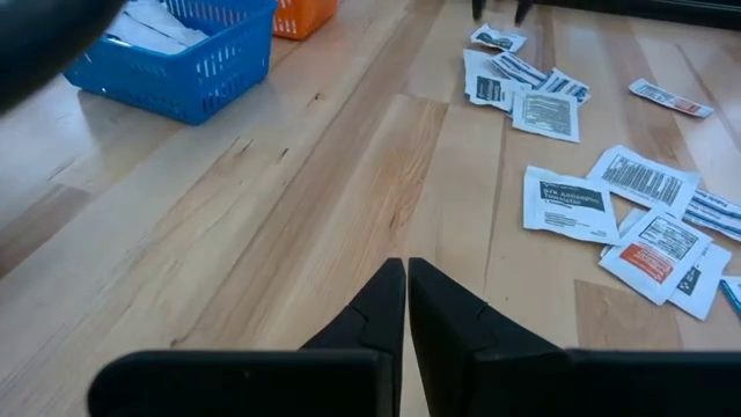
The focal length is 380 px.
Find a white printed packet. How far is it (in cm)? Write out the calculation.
Position in the image: (567, 204)
Edges: (523, 196), (614, 215)
Size in pixels = sqrt((614 - 523)^2 + (215 - 196)^2) = 93 px
True size ≈ 5.3 cm
Distance from the camera = focal length * true size / size in pixels = 380 * 5.3 / 93 = 21.7 cm
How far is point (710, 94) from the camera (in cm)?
34.1
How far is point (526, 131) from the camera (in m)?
0.283
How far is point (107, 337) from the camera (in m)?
0.161
